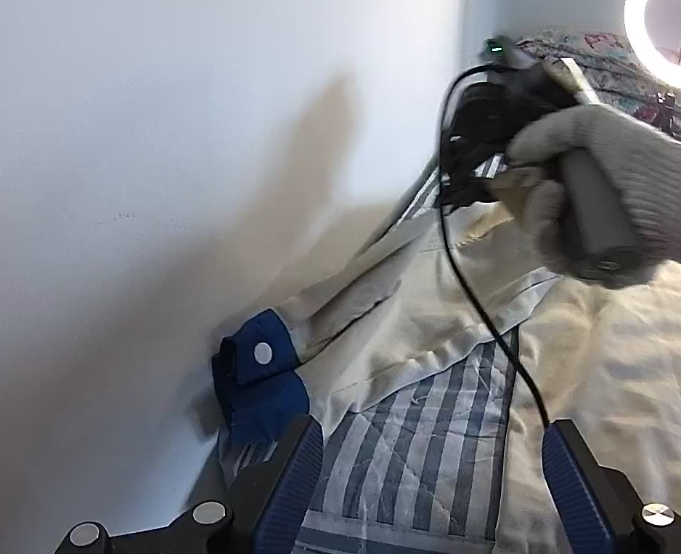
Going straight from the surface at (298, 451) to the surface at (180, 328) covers 18.5 centimetres.
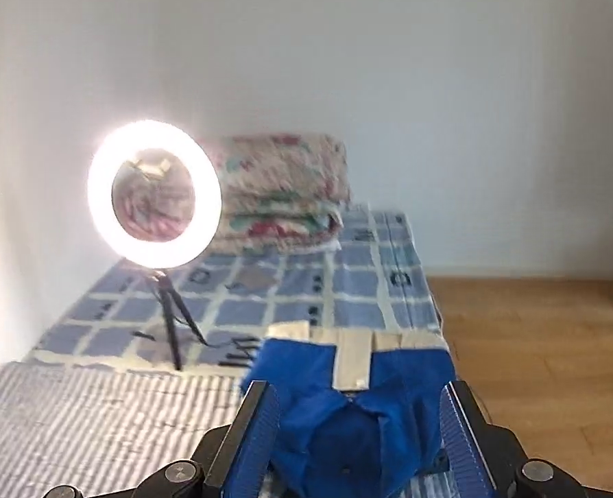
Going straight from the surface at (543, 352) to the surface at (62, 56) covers 188.3 centimetres.
